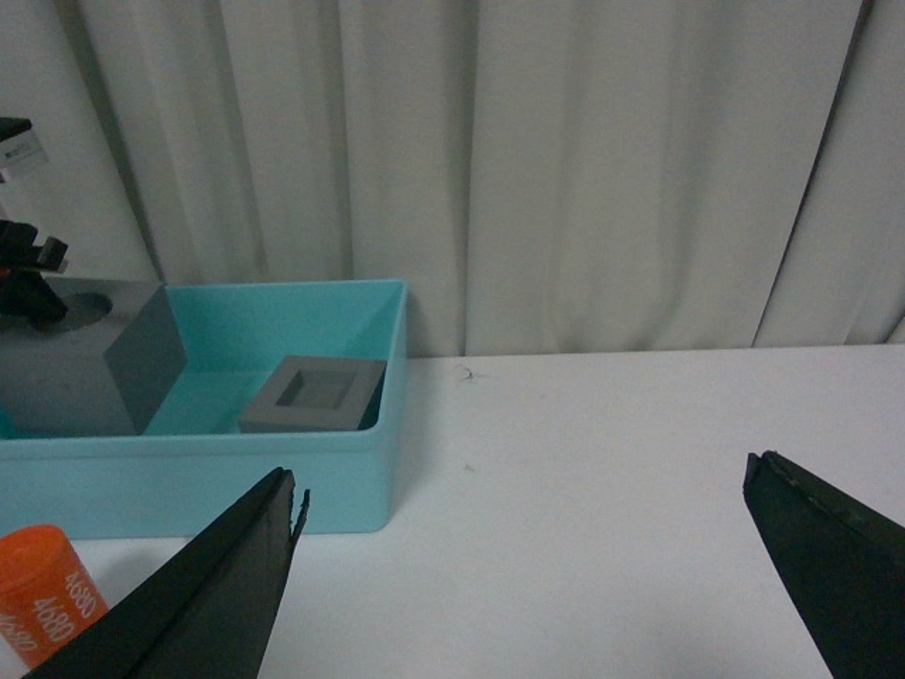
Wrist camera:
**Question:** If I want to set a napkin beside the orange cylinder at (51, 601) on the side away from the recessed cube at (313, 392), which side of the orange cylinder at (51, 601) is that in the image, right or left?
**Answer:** left

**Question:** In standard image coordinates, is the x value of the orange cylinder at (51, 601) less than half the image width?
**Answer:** yes

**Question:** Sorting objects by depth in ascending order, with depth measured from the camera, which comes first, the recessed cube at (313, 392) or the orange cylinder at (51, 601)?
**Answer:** the orange cylinder

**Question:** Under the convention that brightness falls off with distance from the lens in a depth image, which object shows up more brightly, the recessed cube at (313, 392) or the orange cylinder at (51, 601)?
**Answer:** the orange cylinder

